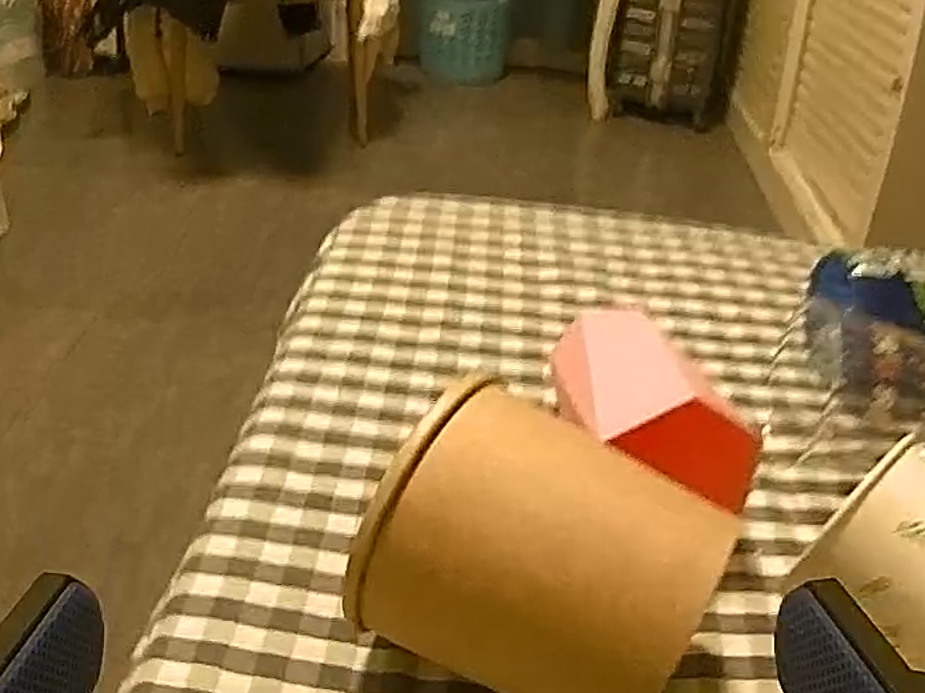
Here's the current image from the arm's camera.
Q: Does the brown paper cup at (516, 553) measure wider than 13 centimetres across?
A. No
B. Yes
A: A.
